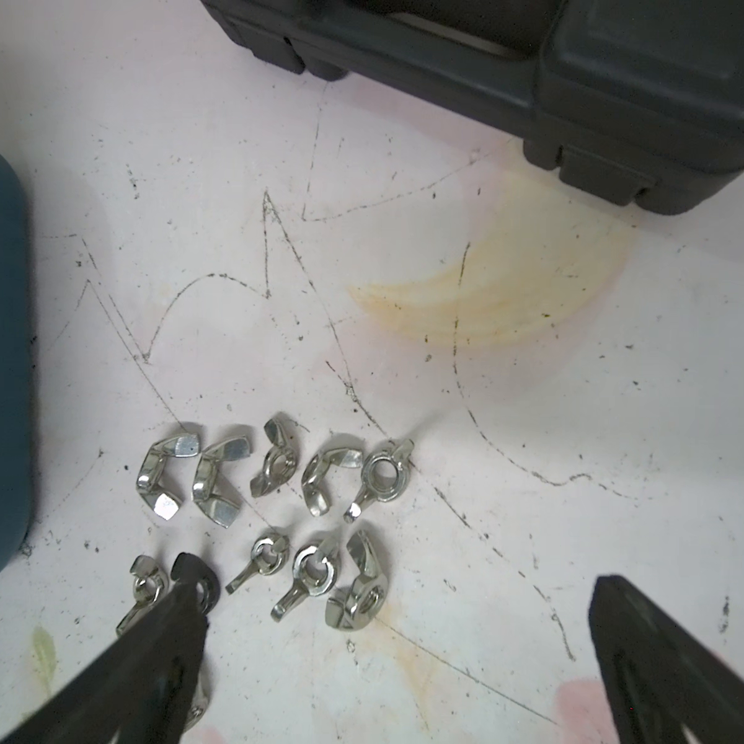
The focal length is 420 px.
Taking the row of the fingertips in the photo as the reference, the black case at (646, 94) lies above it.
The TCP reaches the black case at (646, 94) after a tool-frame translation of 2.8 in right, 3.9 in up and 3.0 in forward.
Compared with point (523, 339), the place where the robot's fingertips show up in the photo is lower.
